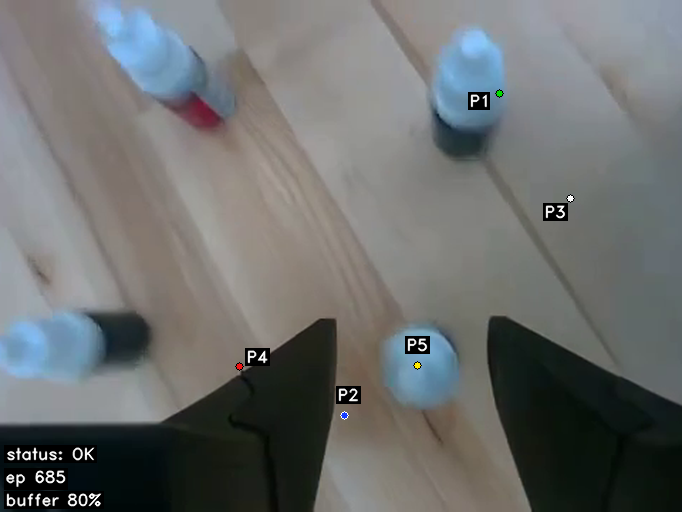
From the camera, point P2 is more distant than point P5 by 46 mm.
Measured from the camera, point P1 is 109 mm away.
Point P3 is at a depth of 133 mm.
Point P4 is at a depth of 148 mm.
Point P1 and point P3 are 44 mm apart.
